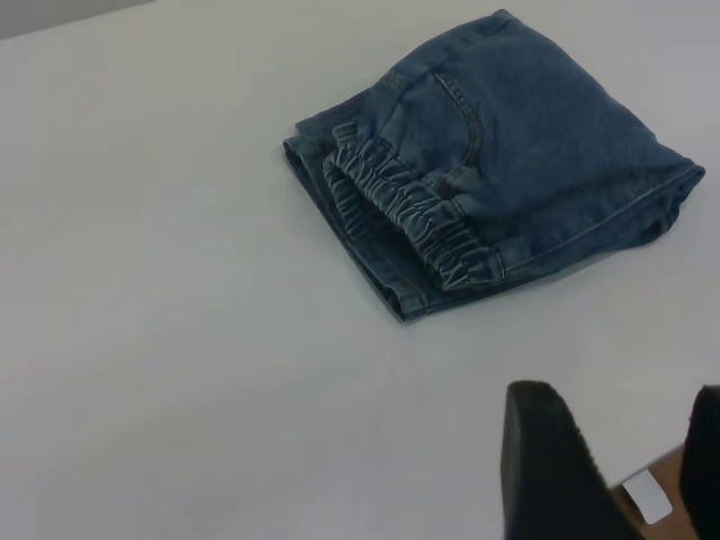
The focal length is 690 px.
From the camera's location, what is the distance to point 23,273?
47.6 centimetres

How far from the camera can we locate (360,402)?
1.446ft

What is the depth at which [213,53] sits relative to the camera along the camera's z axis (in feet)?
2.024

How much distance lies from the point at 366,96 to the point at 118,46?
229mm

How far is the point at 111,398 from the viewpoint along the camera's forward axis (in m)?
0.431

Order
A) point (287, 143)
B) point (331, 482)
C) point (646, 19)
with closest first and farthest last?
point (331, 482) → point (287, 143) → point (646, 19)

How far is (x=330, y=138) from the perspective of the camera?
535 mm

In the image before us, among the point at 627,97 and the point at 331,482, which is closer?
the point at 331,482

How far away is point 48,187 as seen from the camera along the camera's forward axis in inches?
20.46

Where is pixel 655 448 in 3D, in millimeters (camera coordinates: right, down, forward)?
(182, 108, 440)

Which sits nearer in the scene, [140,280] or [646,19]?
[140,280]

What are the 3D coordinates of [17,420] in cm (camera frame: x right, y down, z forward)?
(-21.0, 8.6, 41.9)

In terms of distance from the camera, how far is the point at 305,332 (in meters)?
0.466

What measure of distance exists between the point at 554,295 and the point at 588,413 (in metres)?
0.091

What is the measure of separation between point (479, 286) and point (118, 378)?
0.243 metres

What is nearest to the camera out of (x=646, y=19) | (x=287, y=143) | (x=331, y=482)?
(x=331, y=482)

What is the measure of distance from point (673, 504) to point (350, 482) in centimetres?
19.6

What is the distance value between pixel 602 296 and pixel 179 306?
0.300m

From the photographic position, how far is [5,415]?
420 mm

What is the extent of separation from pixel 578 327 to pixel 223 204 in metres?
0.275

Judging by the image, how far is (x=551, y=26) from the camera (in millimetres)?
677

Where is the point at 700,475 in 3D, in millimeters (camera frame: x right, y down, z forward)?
(59, 35, 123)

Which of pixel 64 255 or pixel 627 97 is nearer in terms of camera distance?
pixel 64 255
